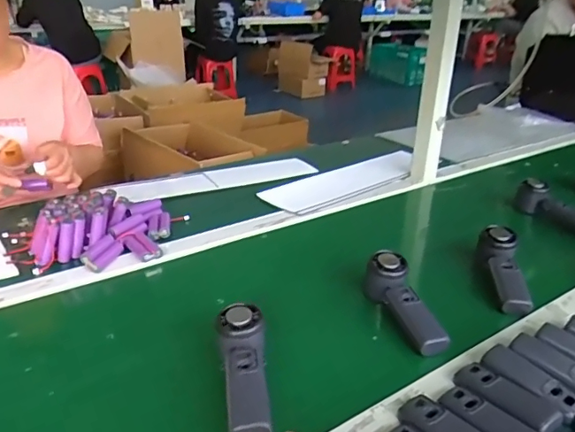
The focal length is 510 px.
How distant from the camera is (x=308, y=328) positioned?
80.3 cm

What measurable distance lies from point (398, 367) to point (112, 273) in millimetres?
433

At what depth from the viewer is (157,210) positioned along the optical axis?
0.89 metres

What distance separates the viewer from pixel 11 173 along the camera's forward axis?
0.94 m

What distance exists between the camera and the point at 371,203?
1.06 m

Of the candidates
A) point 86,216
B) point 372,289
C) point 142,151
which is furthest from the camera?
point 142,151

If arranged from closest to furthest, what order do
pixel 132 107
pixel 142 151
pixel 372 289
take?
pixel 372 289, pixel 142 151, pixel 132 107

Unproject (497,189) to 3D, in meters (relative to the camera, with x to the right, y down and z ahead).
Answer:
(0.531, -0.068, 1.290)

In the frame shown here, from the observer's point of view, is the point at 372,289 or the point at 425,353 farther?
the point at 372,289

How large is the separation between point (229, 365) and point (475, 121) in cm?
113.6

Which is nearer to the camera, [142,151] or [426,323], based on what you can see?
[426,323]

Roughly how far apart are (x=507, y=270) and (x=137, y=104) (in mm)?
1398

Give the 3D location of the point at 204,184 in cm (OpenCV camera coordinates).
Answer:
(-17.4, -6.6, 107.6)

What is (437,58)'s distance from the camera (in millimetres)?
988

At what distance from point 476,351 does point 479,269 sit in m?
0.20

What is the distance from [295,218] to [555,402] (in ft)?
1.70

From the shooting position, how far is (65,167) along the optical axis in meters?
1.00

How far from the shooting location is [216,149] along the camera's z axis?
1559mm

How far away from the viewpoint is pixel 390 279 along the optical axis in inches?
26.72

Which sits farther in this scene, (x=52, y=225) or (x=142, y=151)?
(x=142, y=151)

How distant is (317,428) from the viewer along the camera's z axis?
2.583ft

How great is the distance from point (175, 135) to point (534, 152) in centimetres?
100.9

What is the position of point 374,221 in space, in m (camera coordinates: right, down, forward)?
(0.178, 0.012, 1.040)
